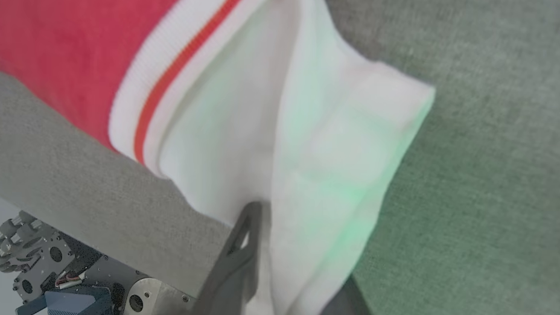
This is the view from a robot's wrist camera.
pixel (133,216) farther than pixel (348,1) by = 5 cm
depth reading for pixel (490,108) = 9 cm
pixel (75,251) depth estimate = 39 cm
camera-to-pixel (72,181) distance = 15 cm
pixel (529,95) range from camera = 9 cm
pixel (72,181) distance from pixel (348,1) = 15 cm
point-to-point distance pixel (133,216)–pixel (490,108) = 15 cm
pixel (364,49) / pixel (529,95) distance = 5 cm
